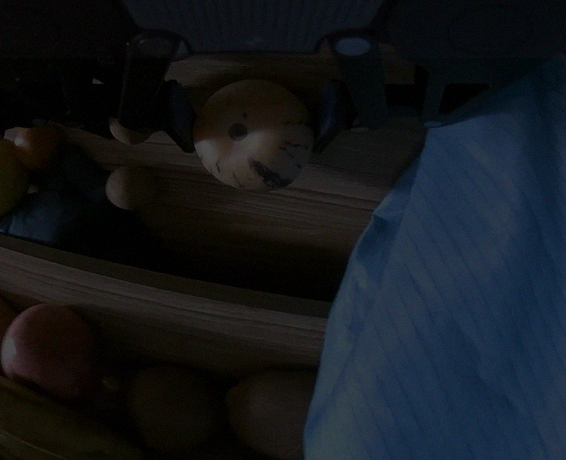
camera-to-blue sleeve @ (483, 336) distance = 0.078 m
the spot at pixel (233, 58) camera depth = 0.150 m
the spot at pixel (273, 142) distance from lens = 0.124 m
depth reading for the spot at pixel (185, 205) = 0.197 m
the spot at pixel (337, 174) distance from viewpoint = 0.180 m
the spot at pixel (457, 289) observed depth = 0.085 m
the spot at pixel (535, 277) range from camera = 0.076 m
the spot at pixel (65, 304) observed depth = 0.161 m
